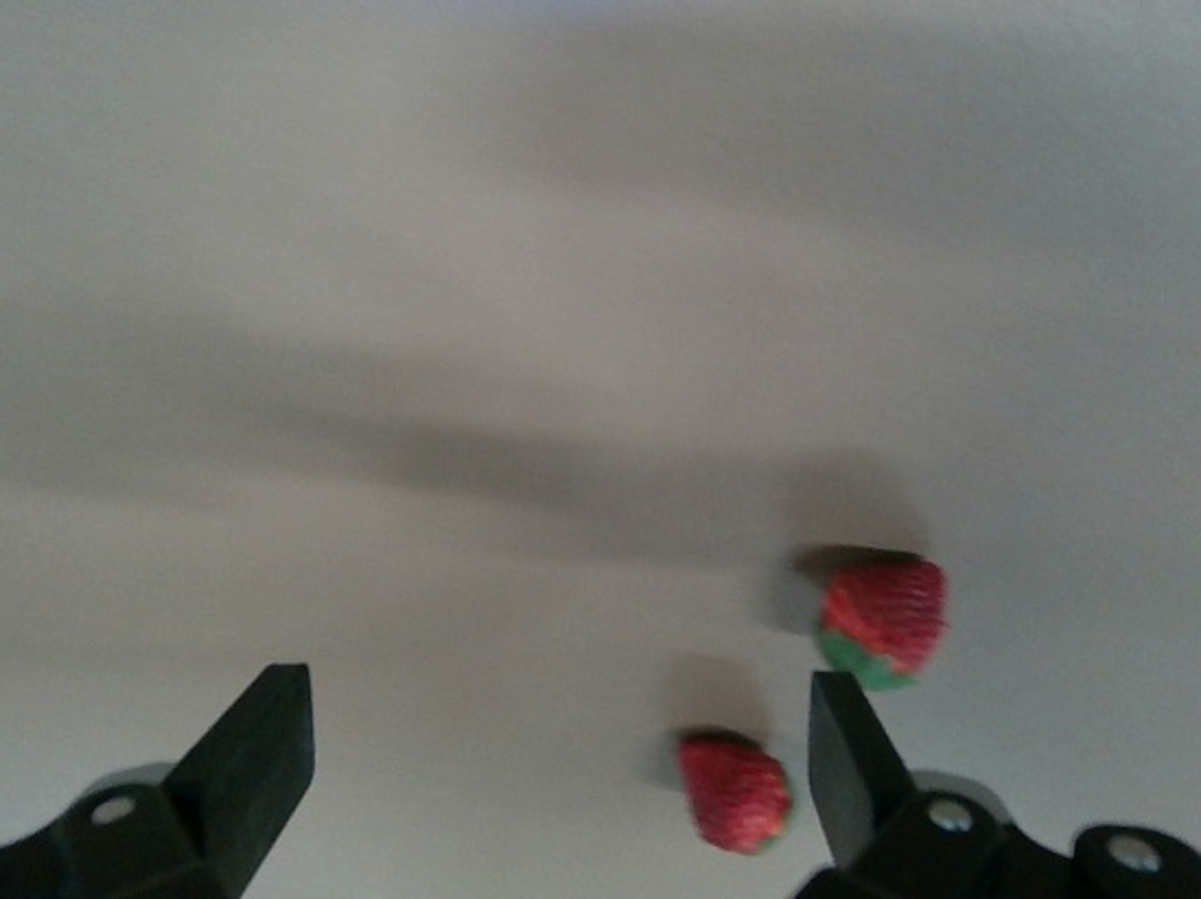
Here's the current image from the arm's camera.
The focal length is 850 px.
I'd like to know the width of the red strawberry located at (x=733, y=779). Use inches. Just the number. 1.2
